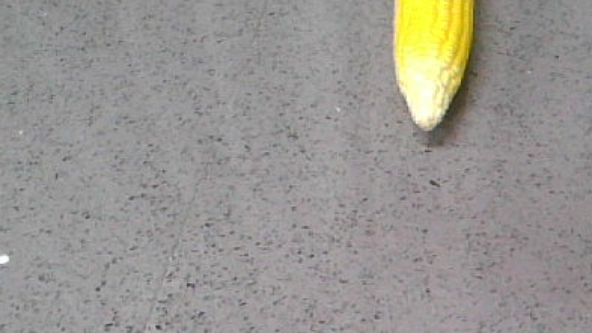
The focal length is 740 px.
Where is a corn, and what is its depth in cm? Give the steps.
Pixel: (434, 14)
Opposite edges: (393, 21), (474, 23)
Apparent span = √((474 − 393)² + (23 − 21)²) = 81 px
Physical span ≈ 4.8 cm
Depth = focal length × physical span ÷ apparent span = 740 × 4.8 ÷ 81 = 43.9 cm
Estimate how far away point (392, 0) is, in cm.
50.9
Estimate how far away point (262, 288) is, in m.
0.344
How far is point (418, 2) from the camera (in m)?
0.432
